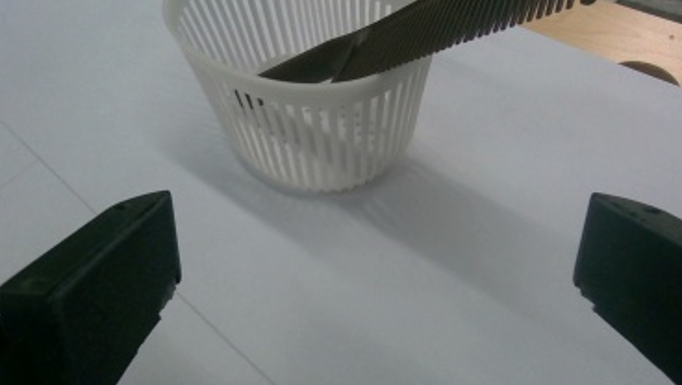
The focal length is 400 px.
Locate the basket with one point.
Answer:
(304, 82)

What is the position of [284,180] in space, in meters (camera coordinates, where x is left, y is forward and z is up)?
(0.033, 0.235, 0.007)

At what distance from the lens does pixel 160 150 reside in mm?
269

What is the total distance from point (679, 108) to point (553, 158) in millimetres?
95

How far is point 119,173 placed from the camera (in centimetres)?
26.2

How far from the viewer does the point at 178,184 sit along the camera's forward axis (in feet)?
0.835

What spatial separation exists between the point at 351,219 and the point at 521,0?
141 mm

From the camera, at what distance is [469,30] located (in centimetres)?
14.0

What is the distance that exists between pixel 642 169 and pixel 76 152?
36.2cm

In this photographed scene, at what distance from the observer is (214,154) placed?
0.265 metres

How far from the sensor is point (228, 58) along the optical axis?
26.0 cm

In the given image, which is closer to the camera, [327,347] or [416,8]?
[416,8]

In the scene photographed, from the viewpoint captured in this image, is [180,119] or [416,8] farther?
[180,119]

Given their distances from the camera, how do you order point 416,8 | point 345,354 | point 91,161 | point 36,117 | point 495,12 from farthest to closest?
point 36,117 > point 91,161 > point 345,354 > point 416,8 > point 495,12

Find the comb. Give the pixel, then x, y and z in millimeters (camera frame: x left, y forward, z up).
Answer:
(429, 23), at (-34, 156, 66)

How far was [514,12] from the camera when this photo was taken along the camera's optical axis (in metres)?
0.130

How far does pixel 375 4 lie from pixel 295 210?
121mm

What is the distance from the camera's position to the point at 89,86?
1.004 ft

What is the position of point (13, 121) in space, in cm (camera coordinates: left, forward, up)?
(24.1, 29.2, 5.3)
